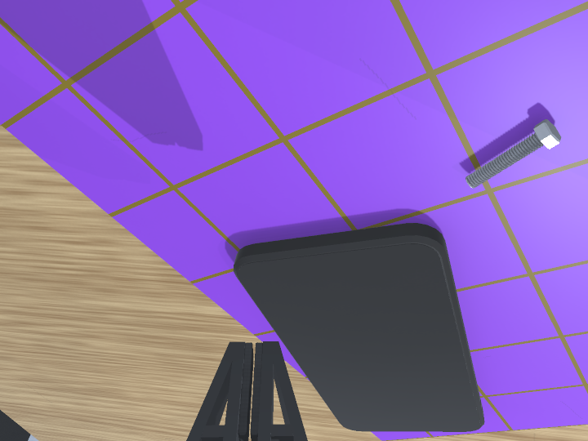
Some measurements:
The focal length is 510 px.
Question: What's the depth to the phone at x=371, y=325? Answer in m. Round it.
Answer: 0.19 m.

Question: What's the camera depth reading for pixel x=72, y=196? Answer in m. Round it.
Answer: 0.17 m.

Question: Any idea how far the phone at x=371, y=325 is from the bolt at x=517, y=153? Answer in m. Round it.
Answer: 0.09 m.

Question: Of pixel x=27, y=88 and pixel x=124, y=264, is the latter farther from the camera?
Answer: Yes.

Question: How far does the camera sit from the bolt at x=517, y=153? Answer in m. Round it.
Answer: 0.13 m.

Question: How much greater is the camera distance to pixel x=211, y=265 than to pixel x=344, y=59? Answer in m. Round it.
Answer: 0.07 m.

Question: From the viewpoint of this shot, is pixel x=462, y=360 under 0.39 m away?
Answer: Yes.

